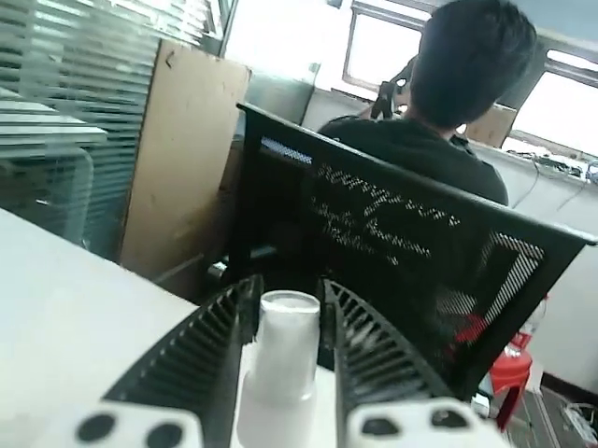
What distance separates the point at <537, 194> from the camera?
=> The camera is 77.8 inches from the point at <537, 194>.
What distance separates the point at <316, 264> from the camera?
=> The camera is 26.7 inches from the point at <316, 264>.
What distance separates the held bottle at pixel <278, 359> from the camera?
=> The camera is 5.0 inches from the held bottle at pixel <278, 359>.
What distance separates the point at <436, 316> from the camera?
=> The camera is 25.6 inches from the point at <436, 316>.
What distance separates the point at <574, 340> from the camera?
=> The camera is 80.5 inches from the point at <574, 340>.
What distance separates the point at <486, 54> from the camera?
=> The camera is 25.8 inches from the point at <486, 54>.
